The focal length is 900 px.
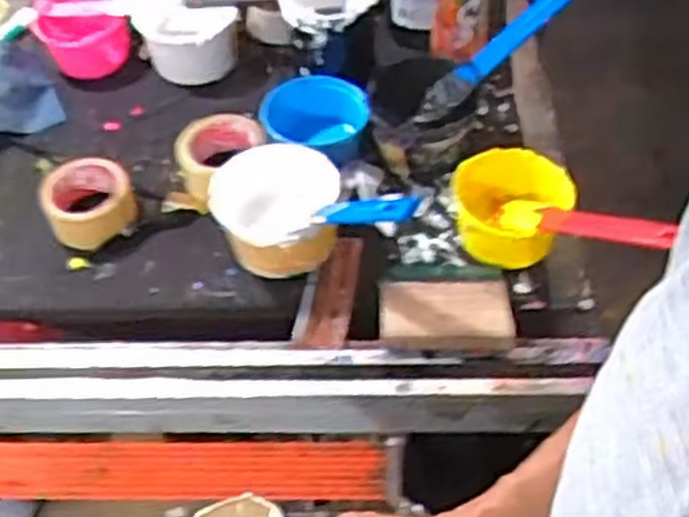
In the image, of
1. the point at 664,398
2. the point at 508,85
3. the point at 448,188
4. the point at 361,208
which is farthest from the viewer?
the point at 508,85

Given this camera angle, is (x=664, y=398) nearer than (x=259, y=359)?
Yes

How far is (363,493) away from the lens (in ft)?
3.403

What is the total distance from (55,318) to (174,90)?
340mm

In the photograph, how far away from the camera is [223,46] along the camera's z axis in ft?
3.522

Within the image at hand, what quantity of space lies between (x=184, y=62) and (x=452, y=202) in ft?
1.265

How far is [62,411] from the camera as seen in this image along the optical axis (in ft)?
2.651

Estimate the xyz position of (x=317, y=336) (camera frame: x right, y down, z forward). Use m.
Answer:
(-0.027, 0.075, 0.863)

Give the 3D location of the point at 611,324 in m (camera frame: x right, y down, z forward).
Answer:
(0.248, 0.061, 0.848)

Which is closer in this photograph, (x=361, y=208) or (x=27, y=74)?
(x=361, y=208)

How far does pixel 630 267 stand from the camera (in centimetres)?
86.9

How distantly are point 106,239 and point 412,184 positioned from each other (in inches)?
12.98

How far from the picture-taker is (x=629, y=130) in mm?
1973

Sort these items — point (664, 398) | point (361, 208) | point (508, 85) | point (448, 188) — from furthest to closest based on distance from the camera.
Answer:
1. point (508, 85)
2. point (448, 188)
3. point (361, 208)
4. point (664, 398)

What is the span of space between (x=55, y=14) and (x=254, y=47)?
242mm

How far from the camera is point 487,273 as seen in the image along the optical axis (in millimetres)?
868

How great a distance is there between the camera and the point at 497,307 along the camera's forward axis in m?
0.826

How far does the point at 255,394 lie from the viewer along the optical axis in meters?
0.797

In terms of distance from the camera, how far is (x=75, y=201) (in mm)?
977

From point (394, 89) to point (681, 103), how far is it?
1258 mm

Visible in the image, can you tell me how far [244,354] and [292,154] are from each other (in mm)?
214

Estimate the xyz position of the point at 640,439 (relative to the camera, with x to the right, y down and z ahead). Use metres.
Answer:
(0.102, 0.063, 0.318)

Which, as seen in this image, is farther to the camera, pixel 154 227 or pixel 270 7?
pixel 270 7
